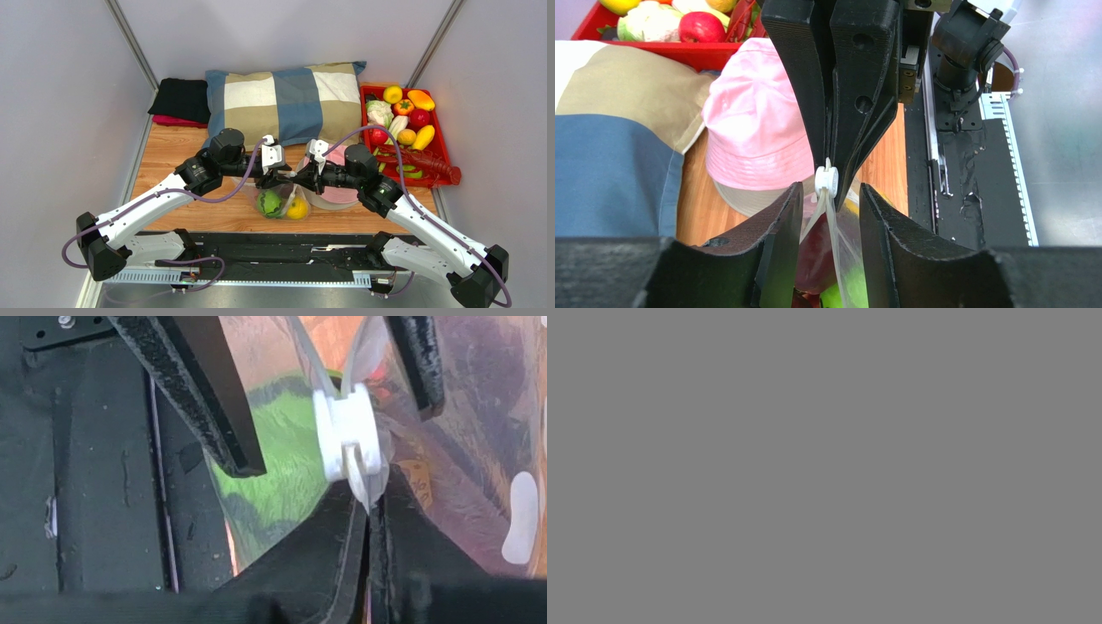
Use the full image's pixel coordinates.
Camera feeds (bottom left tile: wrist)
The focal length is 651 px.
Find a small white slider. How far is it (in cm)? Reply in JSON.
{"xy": [349, 436], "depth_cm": 11.2}
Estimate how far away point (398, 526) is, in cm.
10.5
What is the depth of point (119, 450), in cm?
41.4
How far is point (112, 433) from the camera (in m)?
0.419
